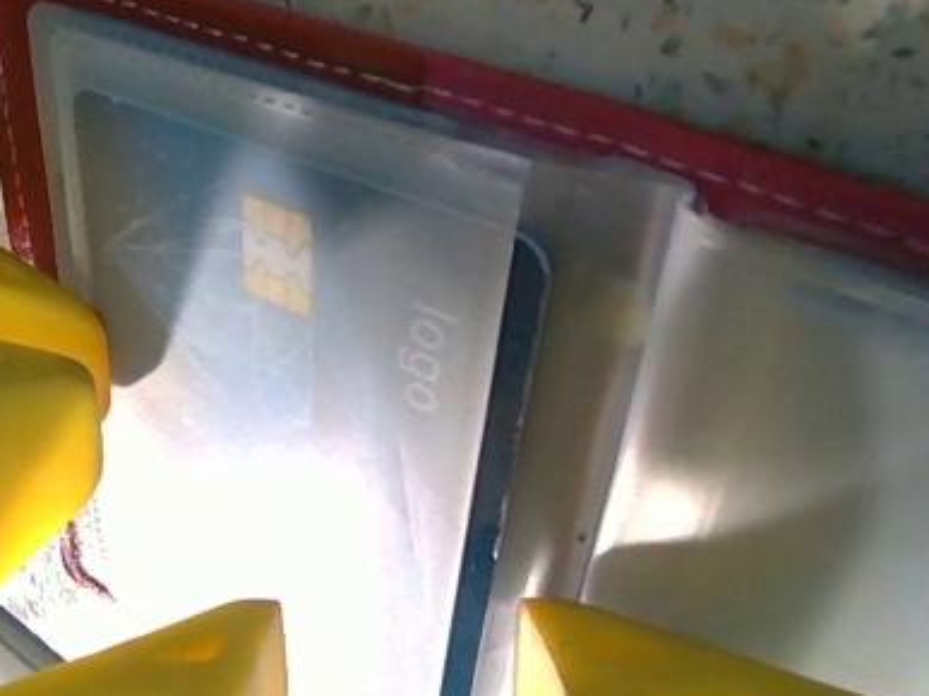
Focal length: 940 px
For the fingertips to be even with the pale card at (298, 349), the arm must advance 16 mm.
Pointing the TCP at the dark card at (490, 505) means moving it in the image up.
For a straight-on approach to the card holder at (334, 68), shift the end effector 6 mm to the left and 53 mm up.
In this image, the pale card at (298, 349) sits on the gripper's left.
Only counting the approach direction, the card holder at (334, 68) is forward of the fingertip plane by 17 mm.
To be aimed dead at the pale card at (298, 349), I should move in my camera view up.
The side offset from the fingertips to the dark card at (490, 505) works out to 9 mm to the right.
